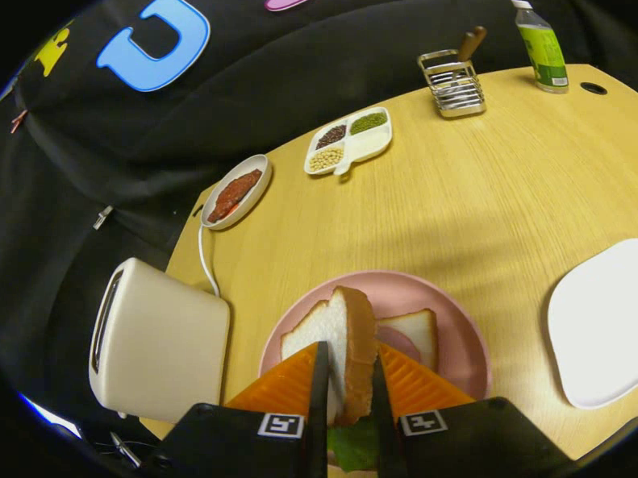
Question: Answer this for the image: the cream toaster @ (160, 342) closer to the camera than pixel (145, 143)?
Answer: Yes.

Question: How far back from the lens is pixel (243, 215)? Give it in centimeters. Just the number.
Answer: 47.2

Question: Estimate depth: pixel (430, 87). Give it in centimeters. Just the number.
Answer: 29.7

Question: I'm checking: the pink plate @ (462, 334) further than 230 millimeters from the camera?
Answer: No.

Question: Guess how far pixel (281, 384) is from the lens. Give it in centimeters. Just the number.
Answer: 9.8

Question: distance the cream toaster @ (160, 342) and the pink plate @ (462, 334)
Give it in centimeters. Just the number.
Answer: 27.9

